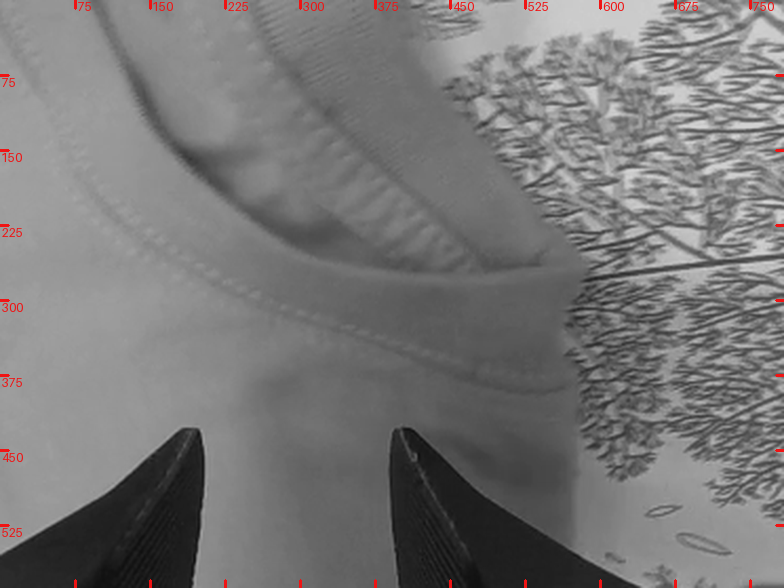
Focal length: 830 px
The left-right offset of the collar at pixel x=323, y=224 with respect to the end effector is 0.2 in right.
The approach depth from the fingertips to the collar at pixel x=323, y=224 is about 1.2 in.
